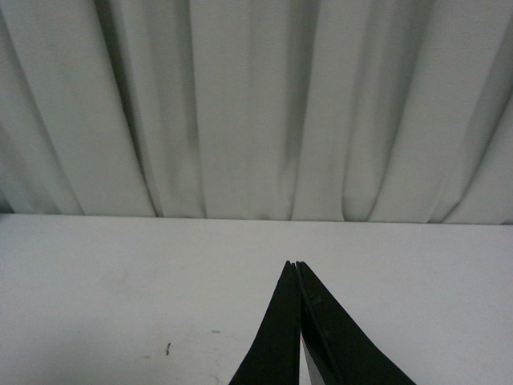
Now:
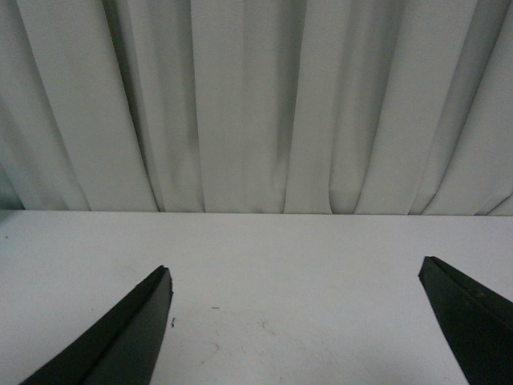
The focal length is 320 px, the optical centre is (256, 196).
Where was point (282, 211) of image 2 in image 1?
[290, 218]
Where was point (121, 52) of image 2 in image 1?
[111, 43]
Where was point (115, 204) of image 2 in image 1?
[109, 209]
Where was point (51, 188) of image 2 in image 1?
[40, 190]
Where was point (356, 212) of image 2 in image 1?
[370, 219]
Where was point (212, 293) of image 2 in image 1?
[213, 314]
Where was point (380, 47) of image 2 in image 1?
[405, 38]
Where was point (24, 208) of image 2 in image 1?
[13, 211]
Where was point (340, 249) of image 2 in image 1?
[353, 263]
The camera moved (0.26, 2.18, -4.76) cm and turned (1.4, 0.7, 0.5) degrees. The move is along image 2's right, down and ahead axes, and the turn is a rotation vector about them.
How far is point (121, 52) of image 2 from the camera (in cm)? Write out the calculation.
Same point in image 1: (111, 43)
Lens distortion: small
With the camera's turn undone = (111, 43) rotated by (-1.4, -0.7, -0.5) degrees = (107, 53)
Disparity in x = 107 - 121 = -14 px
Pixels from centre = 107 - 256 = -149 px
Depth = (focal length × move right - pixels from centre × move ahead) / disparity = (320 × 0.26 - (-149) × (-4.76)) / (-14) = (83.2 - 709.24) / (-14) = -626.04 / (-14) = 44.7 cm
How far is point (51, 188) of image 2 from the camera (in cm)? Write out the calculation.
Same point in image 1: (40, 190)
Lens distortion: small
With the camera's turn undone = (40, 190) rotated by (-1.4, -0.7, -0.5) degrees = (34, 200)
Disparity in x = 34 - 51 = -17 px
Pixels from centre = 34 - 256 = -222 px
Depth = (focal length × move right - pixels from centre × move ahead) / disparity = (320 × 0.26 - (-222) × (-4.76)) / (-17) = (83.2 - 1056.72) / (-17) = -973.52 / (-17) = 57.3 cm
